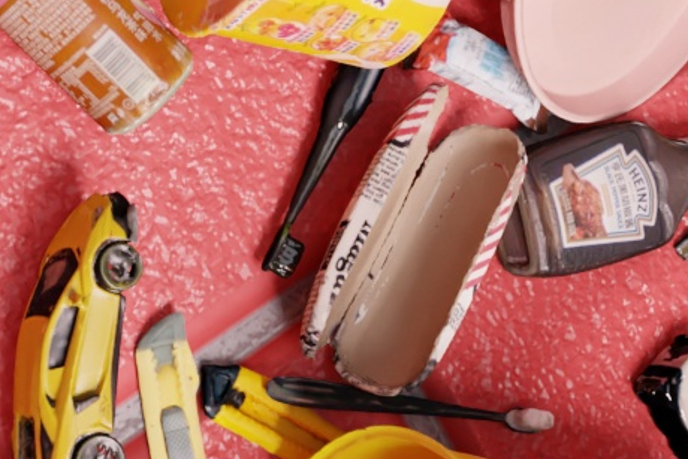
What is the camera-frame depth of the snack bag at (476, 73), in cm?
78.2
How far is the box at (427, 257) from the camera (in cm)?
71.6
